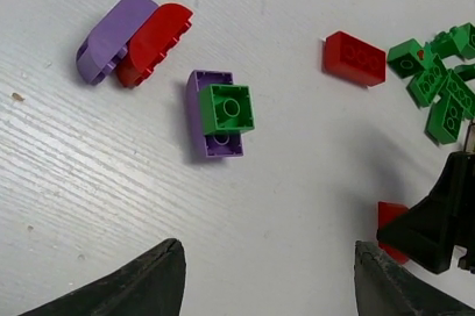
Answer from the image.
Query: If a bug swapped left and right in a detector, which object would it wrongly call the right one, the red lego at (354, 60) or the square green brick at (225, 105)?
Result: The square green brick.
Query: If someone said the square green brick at (225, 105) is to the right of the red lego at (354, 60) in this photo, would they be wrong?
Result: Yes.
